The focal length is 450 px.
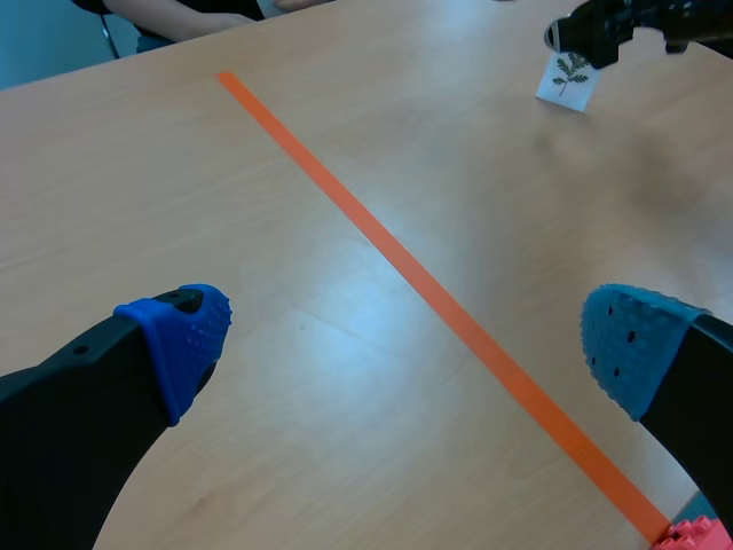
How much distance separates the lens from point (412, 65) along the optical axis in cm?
56.1

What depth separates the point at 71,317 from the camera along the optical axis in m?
0.335

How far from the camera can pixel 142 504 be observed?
265 millimetres

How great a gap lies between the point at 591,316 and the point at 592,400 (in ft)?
0.804

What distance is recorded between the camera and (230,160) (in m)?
0.442

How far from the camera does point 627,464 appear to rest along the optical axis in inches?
11.37

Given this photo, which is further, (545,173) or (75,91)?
(75,91)

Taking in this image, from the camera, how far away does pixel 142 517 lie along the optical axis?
0.261 metres

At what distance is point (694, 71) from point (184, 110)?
643 mm

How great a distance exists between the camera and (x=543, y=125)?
0.501m

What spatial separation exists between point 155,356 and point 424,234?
1.078ft

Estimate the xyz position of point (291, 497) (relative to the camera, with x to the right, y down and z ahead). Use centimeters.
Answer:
(-4.8, 12.9, 27.0)

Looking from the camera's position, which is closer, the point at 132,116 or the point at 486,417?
the point at 486,417

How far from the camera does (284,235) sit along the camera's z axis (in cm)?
38.9

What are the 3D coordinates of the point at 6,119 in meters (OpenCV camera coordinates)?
(-0.378, -0.171, 0.462)

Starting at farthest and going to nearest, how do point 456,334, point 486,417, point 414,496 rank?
point 456,334, point 486,417, point 414,496

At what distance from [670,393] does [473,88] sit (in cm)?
52.5

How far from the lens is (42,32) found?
2.801 ft

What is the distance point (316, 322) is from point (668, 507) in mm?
258

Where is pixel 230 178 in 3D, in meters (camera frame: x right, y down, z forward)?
(-0.133, -0.101, 0.428)

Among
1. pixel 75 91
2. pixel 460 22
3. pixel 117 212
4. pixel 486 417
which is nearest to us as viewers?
pixel 486 417

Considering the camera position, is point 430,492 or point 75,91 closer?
point 430,492

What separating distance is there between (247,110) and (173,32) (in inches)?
14.93
